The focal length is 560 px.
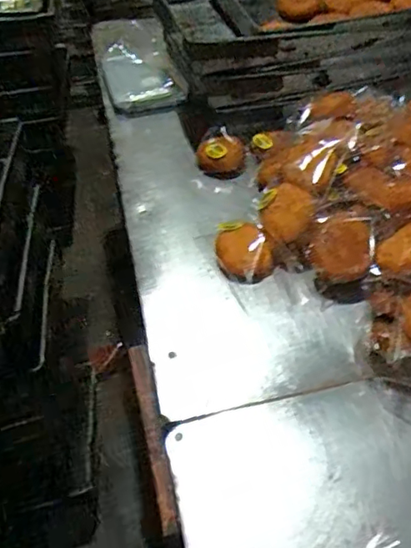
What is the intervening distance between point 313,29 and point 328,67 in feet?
0.266

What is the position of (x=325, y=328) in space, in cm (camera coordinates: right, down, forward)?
(16.7, 7.4, 78.2)

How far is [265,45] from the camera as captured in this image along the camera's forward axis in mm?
992

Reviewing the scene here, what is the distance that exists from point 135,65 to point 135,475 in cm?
89.1

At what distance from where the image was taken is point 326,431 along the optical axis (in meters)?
0.686

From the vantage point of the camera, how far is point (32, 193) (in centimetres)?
112.9

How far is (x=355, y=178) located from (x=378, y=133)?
0.132 metres

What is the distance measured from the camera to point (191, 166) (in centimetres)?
105.3

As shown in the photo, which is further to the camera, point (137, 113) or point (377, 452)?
point (137, 113)

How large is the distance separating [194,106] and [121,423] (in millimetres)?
703

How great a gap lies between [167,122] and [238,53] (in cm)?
23.3

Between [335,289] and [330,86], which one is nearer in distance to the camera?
[335,289]

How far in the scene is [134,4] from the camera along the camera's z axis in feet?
7.160

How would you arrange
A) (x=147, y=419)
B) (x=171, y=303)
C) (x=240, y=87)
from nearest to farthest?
(x=147, y=419) < (x=171, y=303) < (x=240, y=87)

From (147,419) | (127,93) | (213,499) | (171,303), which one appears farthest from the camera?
(127,93)

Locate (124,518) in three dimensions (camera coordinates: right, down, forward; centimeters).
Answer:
(-16.8, 51.3, 126.9)

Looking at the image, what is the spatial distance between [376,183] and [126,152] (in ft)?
1.659

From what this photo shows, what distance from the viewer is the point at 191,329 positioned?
796 mm

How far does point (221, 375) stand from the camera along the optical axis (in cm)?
74.5

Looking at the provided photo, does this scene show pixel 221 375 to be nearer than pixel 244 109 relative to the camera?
Yes

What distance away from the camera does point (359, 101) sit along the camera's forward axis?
38.72 inches

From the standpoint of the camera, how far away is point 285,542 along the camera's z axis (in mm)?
613

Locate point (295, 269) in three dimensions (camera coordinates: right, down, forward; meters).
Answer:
(0.134, -0.007, 0.829)
